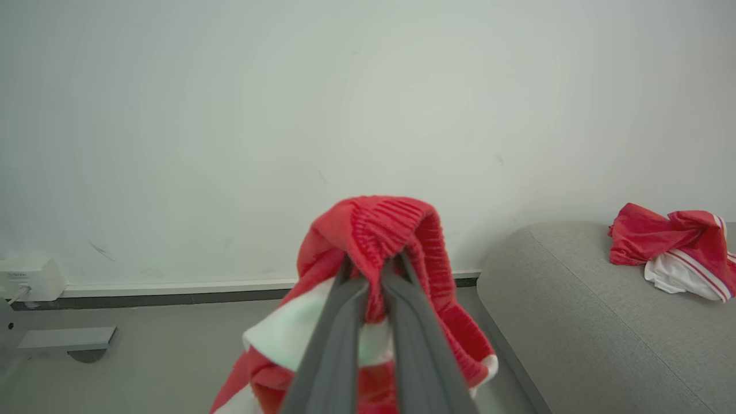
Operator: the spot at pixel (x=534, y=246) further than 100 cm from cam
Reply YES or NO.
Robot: NO
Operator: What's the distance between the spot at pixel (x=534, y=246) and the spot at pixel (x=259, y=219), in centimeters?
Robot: 60.7 cm
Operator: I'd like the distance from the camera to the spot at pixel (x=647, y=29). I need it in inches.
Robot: 22.4 in
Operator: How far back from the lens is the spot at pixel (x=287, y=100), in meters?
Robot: 0.510 m
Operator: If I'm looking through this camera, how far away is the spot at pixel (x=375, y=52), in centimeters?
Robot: 49.8 cm
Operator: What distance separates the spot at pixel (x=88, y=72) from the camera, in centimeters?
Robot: 42.0 cm
